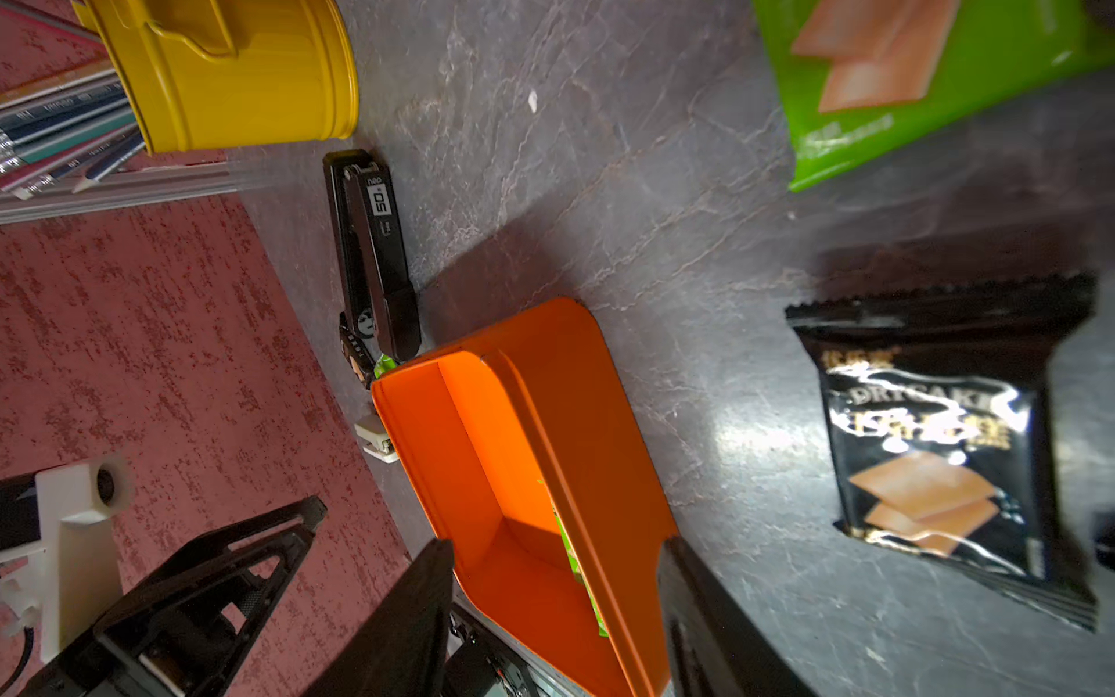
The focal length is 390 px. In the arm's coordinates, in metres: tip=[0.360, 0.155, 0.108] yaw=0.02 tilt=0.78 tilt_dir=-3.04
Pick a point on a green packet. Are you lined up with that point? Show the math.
Green packet: pixel (1000, 56)
Spot straight below the gripper: (725, 388)
Error right in the image ≈ 0.037 m
Error up in the image ≈ 0.098 m
Image right, in the arm's axes = (cos(yaw), sin(yaw)) = (cos(0.02), sin(0.02)) = (1.000, 0.020)
Image up, in the arm's axes = (-sin(yaw), cos(yaw)) = (-0.020, 1.000)
Move = error right × image right + error up × image up = 0.037 × (1.000, 0.020) + 0.098 × (-0.020, 1.000) = (0.035, 0.099) m
New position = tip + move = (0.360, 0.155) + (0.035, 0.099) = (0.395, 0.254) m
Length of the move = √(0.035² + 0.099²) = 0.105 m
Lined up (within 0.02 m)? 0.105 ≥ 0.02, so no
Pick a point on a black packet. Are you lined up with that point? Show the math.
Black packet: pixel (931, 361)
Spot straight below the gripper: (725, 388)
Error right in the image ≈ 0.049 m
Error up in the image ≈ 0.040 m
Image right, in the arm's axes = (cos(yaw), sin(yaw)) = (cos(0.02), sin(0.02)) = (1.000, 0.020)
Image up, in the arm's axes = (-sin(yaw), cos(yaw)) = (-0.020, 1.000)
Move = error right × image right + error up × image up = 0.049 × (1.000, 0.020) + 0.040 × (-0.020, 1.000) = (0.048, 0.041) m
New position = tip + move = (0.360, 0.155) + (0.048, 0.041) = (0.408, 0.196) m
Length of the move = √(0.048² + 0.041²) = 0.063 m
Lined up (within 0.02 m)? 0.063 ≥ 0.02, so no
